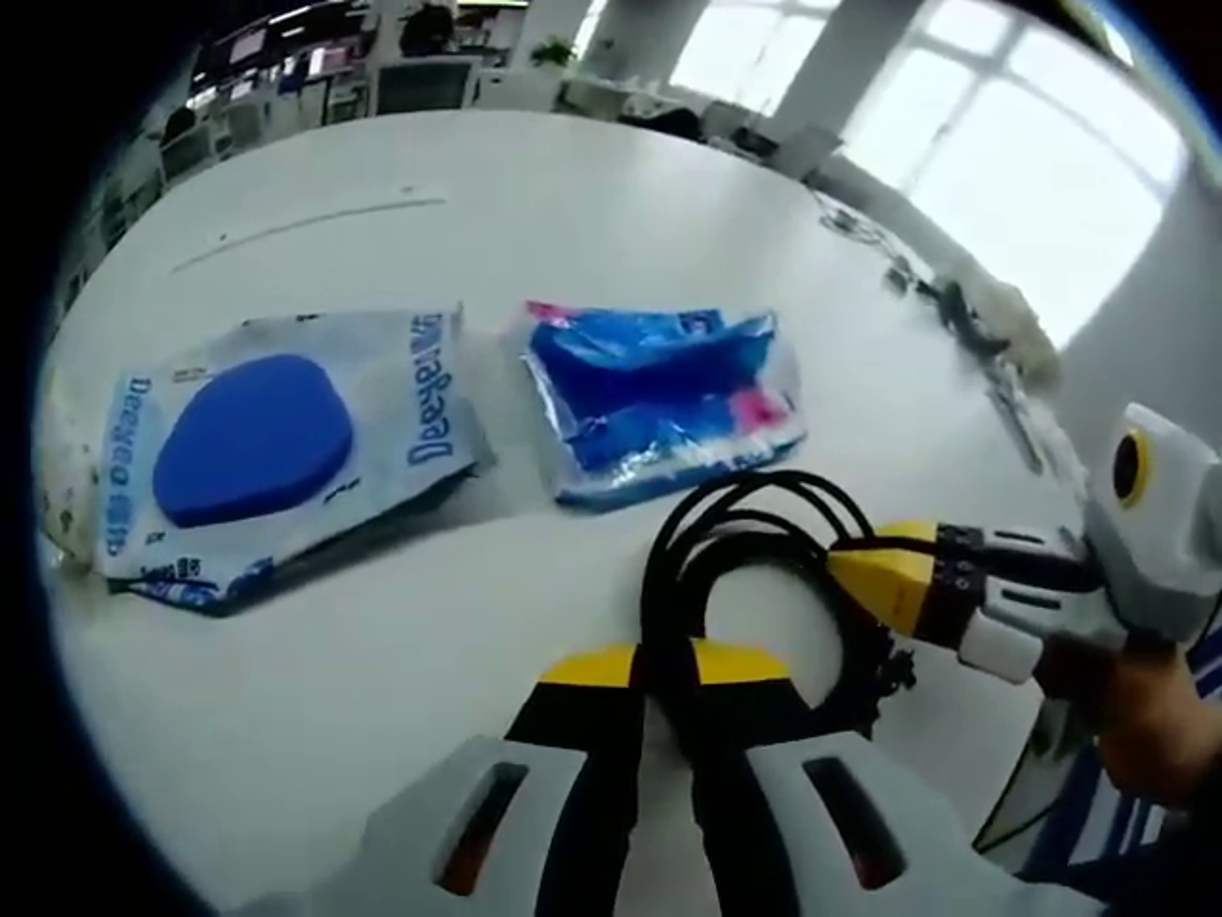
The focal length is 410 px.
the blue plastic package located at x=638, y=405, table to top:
3.9 centimeters
